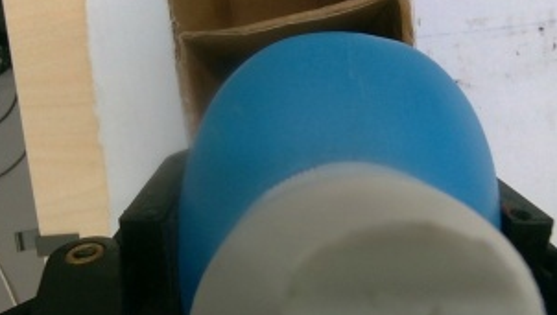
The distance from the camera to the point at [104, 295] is 0.068 m.
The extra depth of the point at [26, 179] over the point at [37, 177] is 0.697 m.
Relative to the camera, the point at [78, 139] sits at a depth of 0.371 m.
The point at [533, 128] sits 0.318 m from the camera.
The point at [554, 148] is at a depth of 0.319 m.
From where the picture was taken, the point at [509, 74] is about 0.315 m away.
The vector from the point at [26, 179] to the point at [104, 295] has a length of 1.203 m.
